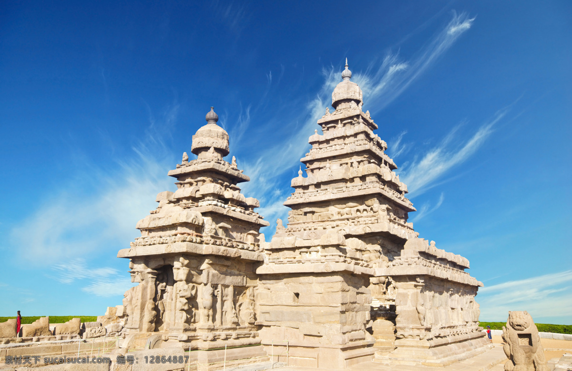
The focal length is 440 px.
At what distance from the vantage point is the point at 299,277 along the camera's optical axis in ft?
58.1

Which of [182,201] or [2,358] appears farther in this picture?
[182,201]

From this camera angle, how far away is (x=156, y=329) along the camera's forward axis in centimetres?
1762

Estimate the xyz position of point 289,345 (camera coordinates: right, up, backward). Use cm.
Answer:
(12, -631, -1744)

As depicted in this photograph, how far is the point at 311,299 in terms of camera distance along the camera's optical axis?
17.1 meters

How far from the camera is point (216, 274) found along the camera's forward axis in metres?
16.8

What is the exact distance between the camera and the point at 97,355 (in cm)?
1594

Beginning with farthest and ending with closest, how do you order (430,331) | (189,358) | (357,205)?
1. (357,205)
2. (430,331)
3. (189,358)

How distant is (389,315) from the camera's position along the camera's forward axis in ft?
65.8

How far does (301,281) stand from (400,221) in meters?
9.73

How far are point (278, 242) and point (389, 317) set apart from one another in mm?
6297

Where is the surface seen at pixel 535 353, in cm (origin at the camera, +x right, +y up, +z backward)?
(691, -466, -1223)

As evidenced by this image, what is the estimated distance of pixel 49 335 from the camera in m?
20.0

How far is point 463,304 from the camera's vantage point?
24406 millimetres

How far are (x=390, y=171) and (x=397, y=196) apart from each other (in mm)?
1627

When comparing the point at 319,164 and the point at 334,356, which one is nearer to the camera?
the point at 334,356

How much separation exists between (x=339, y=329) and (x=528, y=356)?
20.4ft

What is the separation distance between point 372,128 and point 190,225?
1752 centimetres

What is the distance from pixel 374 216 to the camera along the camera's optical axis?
75.9 feet

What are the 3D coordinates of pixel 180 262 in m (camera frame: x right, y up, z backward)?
(-3.81, -2.78, -15.92)

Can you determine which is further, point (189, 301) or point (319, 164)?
point (319, 164)

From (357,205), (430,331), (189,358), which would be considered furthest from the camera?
(357,205)

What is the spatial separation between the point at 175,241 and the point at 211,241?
4.41 feet
